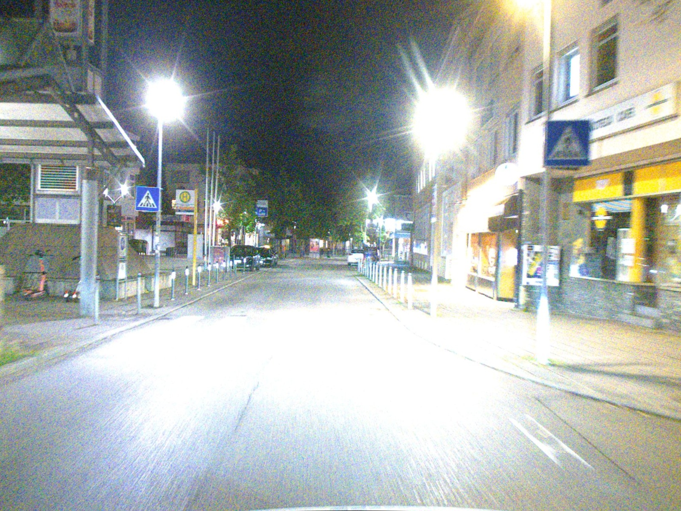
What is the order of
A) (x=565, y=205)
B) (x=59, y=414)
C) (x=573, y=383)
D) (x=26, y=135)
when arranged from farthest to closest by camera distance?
(x=565, y=205) → (x=26, y=135) → (x=573, y=383) → (x=59, y=414)

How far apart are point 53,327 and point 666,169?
12168mm

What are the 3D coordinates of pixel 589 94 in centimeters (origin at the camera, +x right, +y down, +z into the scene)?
(529, -326, 1449)

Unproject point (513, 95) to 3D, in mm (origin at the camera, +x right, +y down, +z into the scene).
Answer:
(5192, -4590, 20558)

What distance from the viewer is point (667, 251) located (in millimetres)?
14447

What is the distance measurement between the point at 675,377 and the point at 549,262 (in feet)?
32.6

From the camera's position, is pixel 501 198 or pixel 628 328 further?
pixel 501 198

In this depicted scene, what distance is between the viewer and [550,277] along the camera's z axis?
18.1 m

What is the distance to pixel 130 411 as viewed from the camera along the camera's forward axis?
659 centimetres

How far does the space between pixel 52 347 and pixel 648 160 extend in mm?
11730

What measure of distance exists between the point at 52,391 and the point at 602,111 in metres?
11.4

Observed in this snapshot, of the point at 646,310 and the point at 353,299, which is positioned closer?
the point at 646,310

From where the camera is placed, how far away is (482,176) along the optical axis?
83.1ft

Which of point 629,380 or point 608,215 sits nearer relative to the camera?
point 629,380

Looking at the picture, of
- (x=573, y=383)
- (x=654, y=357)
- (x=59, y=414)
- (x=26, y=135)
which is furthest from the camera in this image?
(x=26, y=135)

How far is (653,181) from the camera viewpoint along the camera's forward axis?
13.9m

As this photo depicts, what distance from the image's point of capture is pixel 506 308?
1902 cm

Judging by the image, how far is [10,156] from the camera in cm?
1642

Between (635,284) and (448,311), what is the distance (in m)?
4.68

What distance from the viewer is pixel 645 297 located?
14.6 meters

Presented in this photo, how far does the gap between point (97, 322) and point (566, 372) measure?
9.43 meters

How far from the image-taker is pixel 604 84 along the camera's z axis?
1468 centimetres

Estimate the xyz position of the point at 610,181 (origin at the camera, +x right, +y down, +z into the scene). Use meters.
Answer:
(6.24, -1.63, 15.77)
